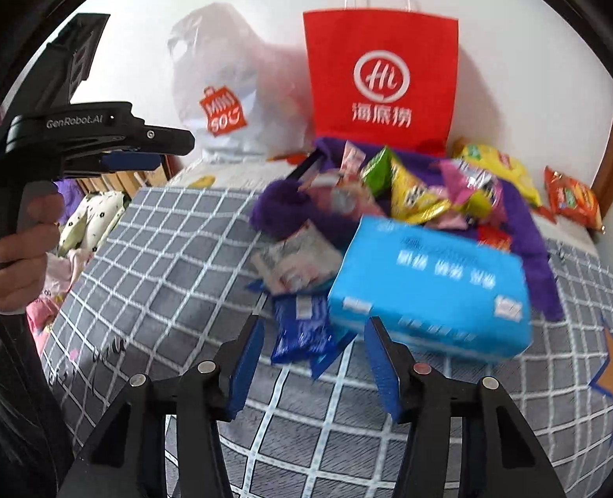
Tell me how far into the scene the spot at (217,220) sits, measured from the camera.
1. 57.1 centimeters
2. 108.8 centimeters
3. 30.0 centimeters
-> 3. 30.0 centimeters
Tell me how far into the scene the spot at (222,166) sits, measured from the camera.
1. 23.2 centimeters
2. 12.3 centimeters
3. 43.8 centimeters
4. 6.5 centimeters
-> 3. 43.8 centimeters
Tell me how far into the scene the spot at (260,234) sits, measured from the camera.
1. 27.8 centimeters
2. 6.1 centimeters
3. 13.1 centimeters
-> 1. 27.8 centimeters
Tell me how far into the scene the spot at (469,255) sits, measured from the camera.
1. 28.4 centimeters
2. 15.4 centimeters
3. 52.3 centimeters
-> 2. 15.4 centimeters
